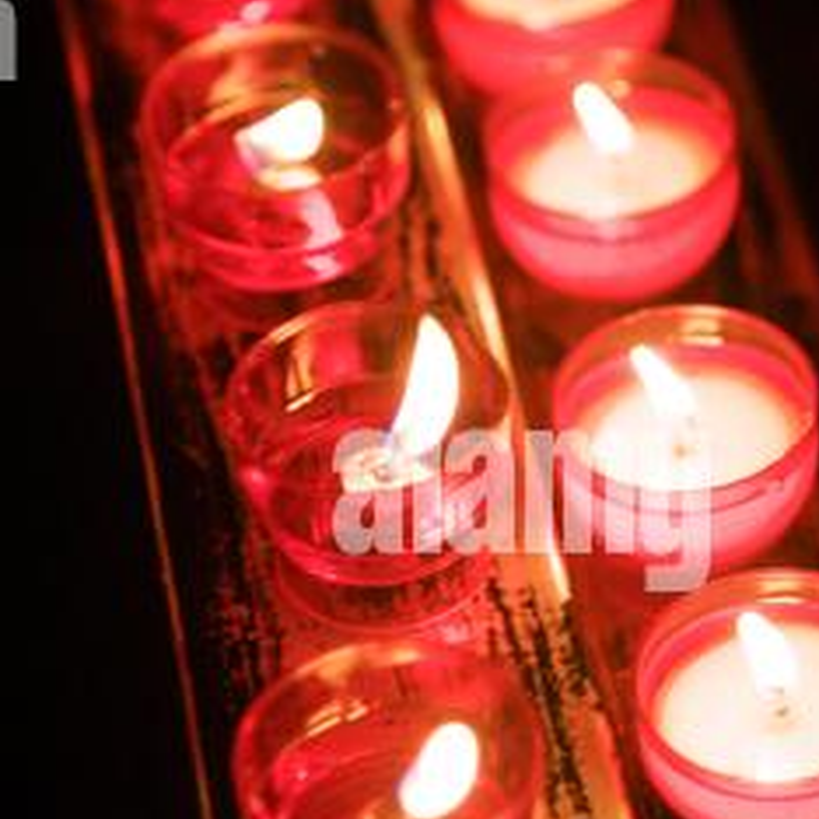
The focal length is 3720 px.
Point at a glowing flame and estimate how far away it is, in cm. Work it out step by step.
Location: (428, 393)
Edges: (414, 456), (439, 323)
Span in the image = √((439 - 414)² + (456 - 323)²) = 135 px
Real span ≈ 2.4 cm
Distance = focal length · real span / span in the image = 3720 · 2.4 / 135 = 66.1 cm
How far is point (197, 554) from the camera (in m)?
0.67
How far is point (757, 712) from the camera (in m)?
0.64
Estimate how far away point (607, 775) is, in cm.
62.9
